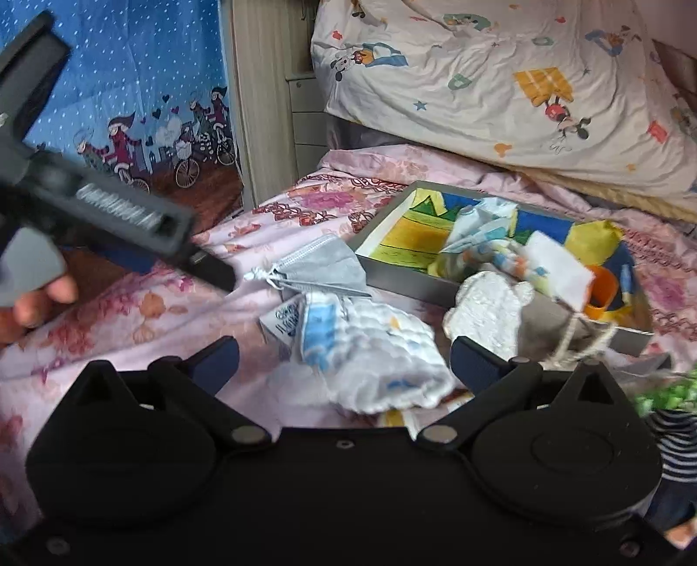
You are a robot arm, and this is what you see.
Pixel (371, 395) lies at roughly 185 mm from the camera.
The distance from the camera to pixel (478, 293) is 263 mm.
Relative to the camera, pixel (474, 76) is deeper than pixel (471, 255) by 232 mm.
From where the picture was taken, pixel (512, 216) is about 308 mm away.
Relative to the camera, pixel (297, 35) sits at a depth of 1031 mm.
